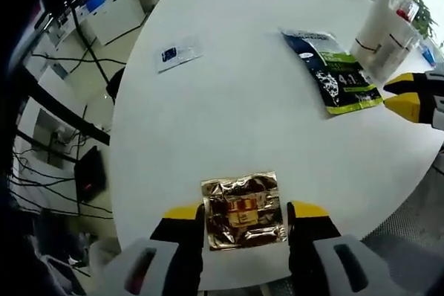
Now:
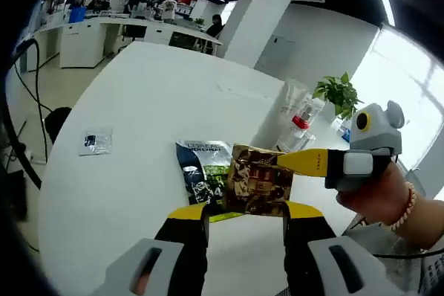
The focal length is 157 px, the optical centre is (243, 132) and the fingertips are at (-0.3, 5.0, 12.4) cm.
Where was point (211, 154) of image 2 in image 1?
[322, 42]
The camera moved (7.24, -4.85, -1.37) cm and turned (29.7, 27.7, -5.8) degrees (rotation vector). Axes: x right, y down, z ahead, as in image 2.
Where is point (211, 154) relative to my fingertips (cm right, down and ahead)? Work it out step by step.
In image 1: (322, 42)
Lens distortion: too large to triangulate
Depth by eye ≈ 28.3 cm
Right of the camera = (x − centre x) × depth ÷ focal length = (211 − 243) × 28.3 ÷ 157 = -5.8 cm
Down from the camera = (y − centre y) × depth ÷ focal length = (154 − 132) × 28.3 ÷ 157 = 4.0 cm
From the fingertips = (right, down, depth) − fingertips = (-5.8, 4.0, 28.3) − (-0.3, 5.0, 12.4) = (-5.5, -1.0, 15.9) cm
Between the fingers? no
